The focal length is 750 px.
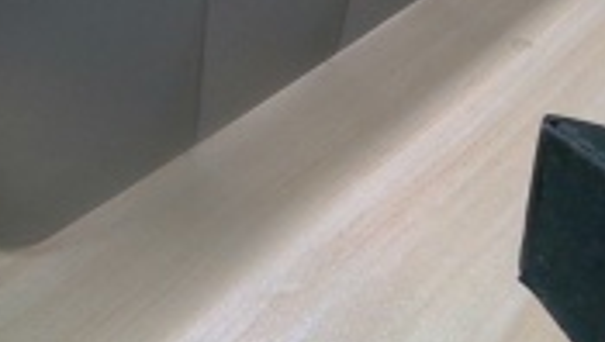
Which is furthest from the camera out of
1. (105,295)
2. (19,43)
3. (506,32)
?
(506,32)

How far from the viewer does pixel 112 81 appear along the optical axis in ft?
0.48

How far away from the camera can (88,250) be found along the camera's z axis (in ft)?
0.53

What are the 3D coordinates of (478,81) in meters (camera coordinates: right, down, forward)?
(0.050, -0.026, 0.225)

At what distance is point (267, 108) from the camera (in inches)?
7.99

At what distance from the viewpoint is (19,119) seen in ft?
0.44

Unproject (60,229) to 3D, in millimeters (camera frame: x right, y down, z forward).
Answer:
(-54, 13, 162)

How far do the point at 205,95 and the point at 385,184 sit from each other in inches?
1.92

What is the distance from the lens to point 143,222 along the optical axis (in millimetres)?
169

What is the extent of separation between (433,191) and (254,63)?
5.3cm

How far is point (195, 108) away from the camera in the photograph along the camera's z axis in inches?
6.98

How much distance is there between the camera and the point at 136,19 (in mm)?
141

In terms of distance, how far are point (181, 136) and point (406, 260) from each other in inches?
2.30

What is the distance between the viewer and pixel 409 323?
0.16 metres

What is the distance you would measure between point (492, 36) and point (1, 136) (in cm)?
16.3

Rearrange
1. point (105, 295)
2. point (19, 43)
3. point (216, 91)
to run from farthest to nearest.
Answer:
point (216, 91) → point (105, 295) → point (19, 43)

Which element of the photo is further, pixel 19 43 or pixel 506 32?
pixel 506 32

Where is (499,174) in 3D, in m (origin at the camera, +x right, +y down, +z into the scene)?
(0.048, 0.000, 0.196)

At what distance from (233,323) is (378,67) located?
0.330ft

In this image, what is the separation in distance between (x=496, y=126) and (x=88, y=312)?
11.9cm

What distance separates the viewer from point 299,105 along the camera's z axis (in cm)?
20.6

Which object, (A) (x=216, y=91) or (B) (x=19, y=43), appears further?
(A) (x=216, y=91)
